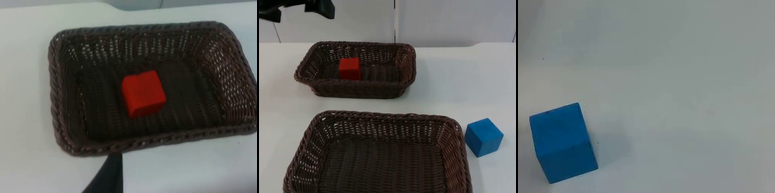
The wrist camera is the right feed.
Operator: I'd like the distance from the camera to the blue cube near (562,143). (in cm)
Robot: The blue cube near (562,143) sits about 41.7 cm away.
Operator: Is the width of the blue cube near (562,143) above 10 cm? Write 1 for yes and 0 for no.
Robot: 0
